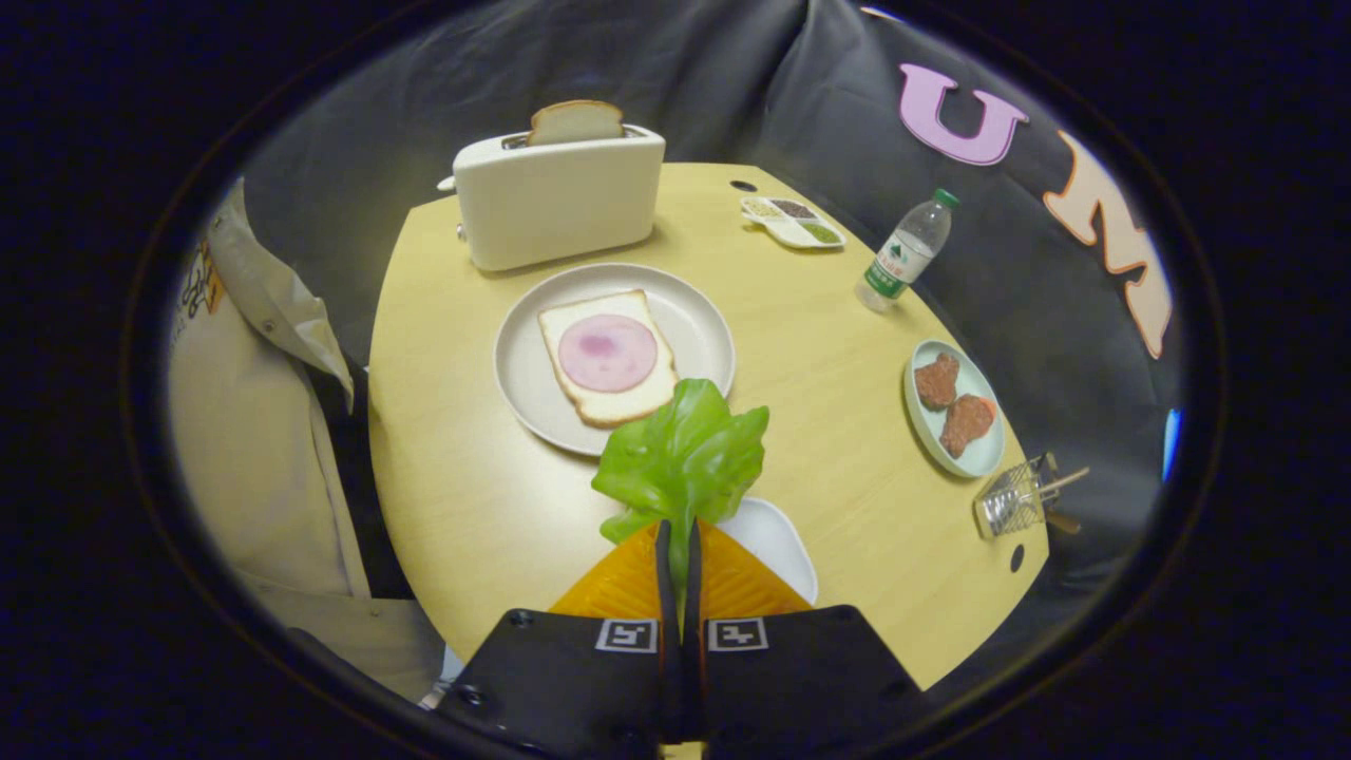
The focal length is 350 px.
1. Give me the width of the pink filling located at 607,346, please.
~3.2 in
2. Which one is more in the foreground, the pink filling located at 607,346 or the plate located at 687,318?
The pink filling
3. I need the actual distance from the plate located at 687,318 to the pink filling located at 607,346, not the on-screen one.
~3.7 in
